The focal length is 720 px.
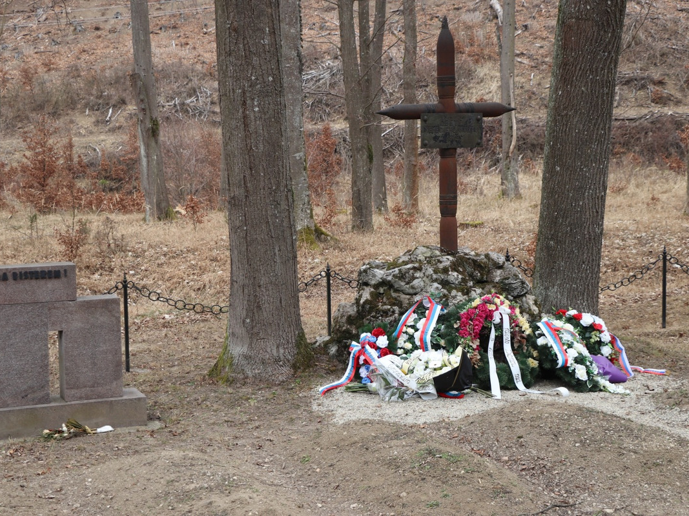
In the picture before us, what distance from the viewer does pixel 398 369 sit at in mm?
6939

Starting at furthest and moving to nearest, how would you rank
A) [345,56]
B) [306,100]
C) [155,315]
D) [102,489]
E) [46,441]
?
[306,100] > [345,56] > [155,315] > [46,441] > [102,489]

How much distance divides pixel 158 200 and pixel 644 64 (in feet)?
82.1

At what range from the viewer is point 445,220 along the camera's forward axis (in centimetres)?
808

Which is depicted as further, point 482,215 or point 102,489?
point 482,215

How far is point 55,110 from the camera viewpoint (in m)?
33.1

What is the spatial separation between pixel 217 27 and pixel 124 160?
21459 millimetres

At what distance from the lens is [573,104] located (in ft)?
27.4

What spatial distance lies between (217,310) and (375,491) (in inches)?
302

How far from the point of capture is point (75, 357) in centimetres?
620

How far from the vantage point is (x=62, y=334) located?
6176mm

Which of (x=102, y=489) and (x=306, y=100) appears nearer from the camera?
(x=102, y=489)

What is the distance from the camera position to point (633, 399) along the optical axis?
6778mm

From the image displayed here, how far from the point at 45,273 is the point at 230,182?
2146mm

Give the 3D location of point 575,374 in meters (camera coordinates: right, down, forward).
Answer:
(2.25, 1.14, 7.08)

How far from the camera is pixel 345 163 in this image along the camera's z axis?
27.2 meters

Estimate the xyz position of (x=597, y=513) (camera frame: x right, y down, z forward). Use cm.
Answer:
(154, 156, 444)

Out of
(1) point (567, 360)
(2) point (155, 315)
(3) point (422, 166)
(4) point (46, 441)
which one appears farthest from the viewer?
(3) point (422, 166)

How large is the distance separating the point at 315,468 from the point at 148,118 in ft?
44.3

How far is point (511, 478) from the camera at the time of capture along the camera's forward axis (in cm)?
483

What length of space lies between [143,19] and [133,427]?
1304 centimetres

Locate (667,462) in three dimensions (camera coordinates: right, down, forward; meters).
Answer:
(2.23, 1.41, 5.02)

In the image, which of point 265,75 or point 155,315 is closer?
point 265,75
